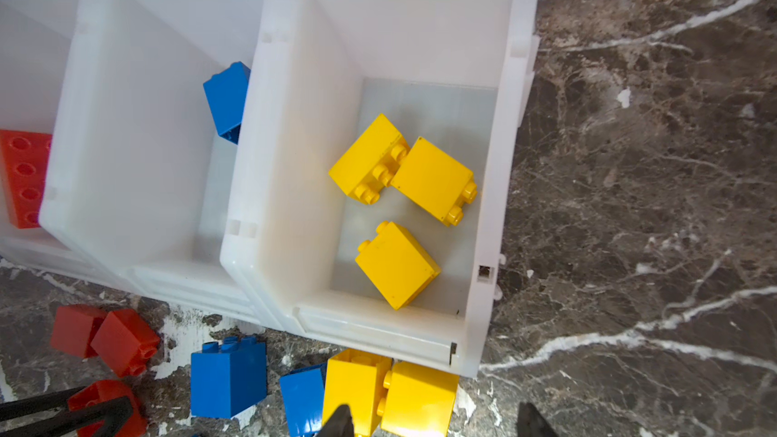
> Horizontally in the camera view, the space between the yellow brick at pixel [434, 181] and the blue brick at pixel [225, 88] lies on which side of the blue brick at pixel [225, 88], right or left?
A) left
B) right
B
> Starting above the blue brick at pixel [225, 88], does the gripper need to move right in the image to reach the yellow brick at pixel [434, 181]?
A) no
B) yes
B
